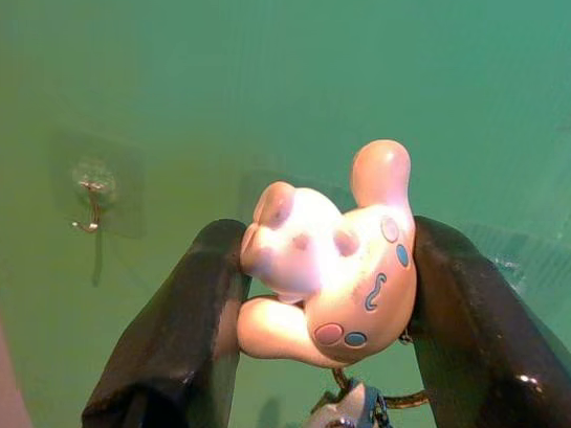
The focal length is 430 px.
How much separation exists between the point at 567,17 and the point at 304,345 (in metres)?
0.13

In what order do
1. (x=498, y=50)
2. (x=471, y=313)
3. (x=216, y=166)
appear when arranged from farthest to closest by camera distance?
(x=216, y=166)
(x=498, y=50)
(x=471, y=313)

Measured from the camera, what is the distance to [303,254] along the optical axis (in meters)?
0.08

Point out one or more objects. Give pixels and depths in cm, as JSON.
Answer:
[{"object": "white toy-figure keychain", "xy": [333, 256], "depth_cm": 8.5}]

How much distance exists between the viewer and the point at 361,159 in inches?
3.66

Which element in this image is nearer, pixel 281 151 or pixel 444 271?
pixel 444 271

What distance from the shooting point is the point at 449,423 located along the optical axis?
2.92 inches

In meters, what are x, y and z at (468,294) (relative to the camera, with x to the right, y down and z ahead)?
(0.030, 0.013, 0.070)

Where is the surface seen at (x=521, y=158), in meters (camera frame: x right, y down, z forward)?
(0.089, -0.021, 0.159)

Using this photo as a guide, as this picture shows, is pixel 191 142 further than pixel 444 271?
Yes

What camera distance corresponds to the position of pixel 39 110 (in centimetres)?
20.6

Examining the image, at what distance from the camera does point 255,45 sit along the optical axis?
6.42 inches

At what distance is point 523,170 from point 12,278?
0.31 m

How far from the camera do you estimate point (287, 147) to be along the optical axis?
0.18 meters

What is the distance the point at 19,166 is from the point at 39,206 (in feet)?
0.08

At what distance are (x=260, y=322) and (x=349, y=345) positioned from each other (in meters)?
0.02

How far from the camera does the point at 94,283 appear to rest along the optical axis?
0.859ft

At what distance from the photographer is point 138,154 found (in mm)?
203
